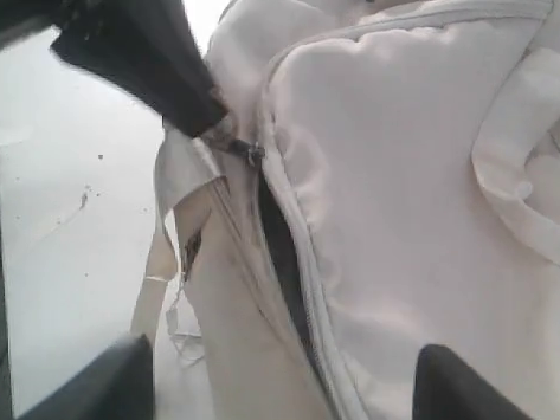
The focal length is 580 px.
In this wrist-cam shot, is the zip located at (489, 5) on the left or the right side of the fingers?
right

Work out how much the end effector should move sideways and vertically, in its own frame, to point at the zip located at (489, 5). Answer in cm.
right 12.5 / up 7.4

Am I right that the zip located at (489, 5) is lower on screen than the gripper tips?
no

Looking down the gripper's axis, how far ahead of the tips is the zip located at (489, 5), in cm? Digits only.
27.3

